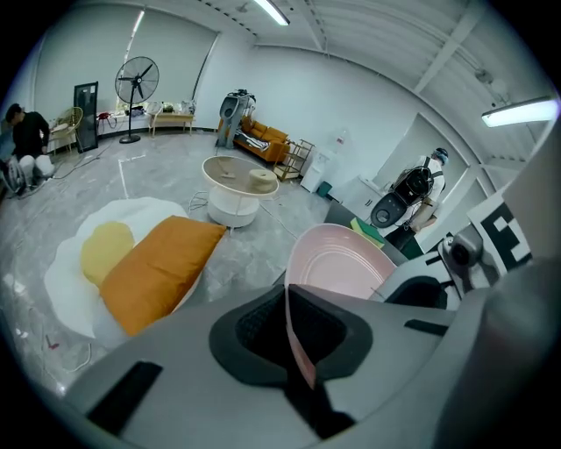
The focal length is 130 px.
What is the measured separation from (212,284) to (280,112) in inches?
126.16

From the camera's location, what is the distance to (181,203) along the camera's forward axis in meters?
1.010

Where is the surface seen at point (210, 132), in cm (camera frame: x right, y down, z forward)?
(-180.9, -228.4, 277.0)

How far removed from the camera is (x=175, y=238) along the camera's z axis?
453 mm

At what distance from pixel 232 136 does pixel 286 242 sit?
2.343 metres

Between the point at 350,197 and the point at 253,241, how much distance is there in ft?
5.863

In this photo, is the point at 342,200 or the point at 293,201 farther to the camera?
the point at 342,200

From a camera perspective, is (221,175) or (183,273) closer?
(183,273)

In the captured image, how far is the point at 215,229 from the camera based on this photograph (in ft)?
1.828

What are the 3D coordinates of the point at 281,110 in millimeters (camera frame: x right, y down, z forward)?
(10, -2387, 2320)

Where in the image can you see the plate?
(343, 268)

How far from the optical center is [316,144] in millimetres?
2353

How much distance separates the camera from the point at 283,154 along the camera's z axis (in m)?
2.568

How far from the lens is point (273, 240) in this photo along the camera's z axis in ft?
3.871

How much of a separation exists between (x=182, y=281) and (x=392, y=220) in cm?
178.3

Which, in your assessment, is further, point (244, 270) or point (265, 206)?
point (265, 206)

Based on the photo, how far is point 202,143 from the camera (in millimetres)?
2103

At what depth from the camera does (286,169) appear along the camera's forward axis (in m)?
2.126
